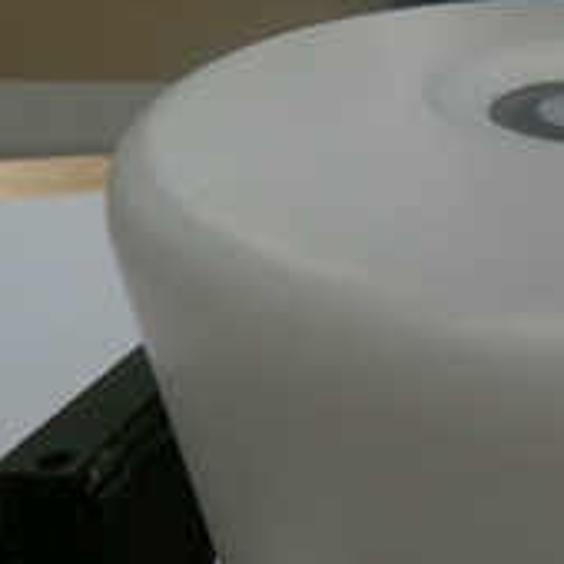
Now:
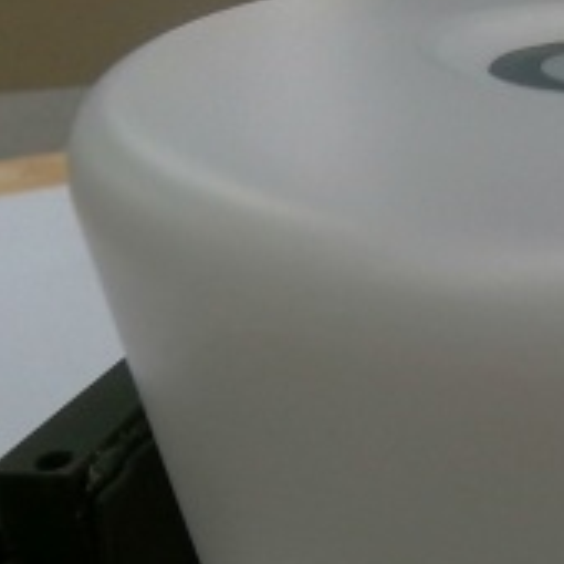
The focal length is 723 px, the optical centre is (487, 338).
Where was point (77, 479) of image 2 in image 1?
on the gripper
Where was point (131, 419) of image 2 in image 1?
on the gripper
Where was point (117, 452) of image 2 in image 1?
on the gripper
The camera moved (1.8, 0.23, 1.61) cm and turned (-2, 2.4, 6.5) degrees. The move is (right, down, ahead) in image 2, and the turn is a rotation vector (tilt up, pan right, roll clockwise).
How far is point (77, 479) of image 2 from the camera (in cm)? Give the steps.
Match in image 1: it moves with the camera, so can't triangulate
Depth ≈ 6.9 cm
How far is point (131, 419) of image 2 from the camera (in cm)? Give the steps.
Match in image 1: it moves with the camera, so can't triangulate
Depth ≈ 7.7 cm
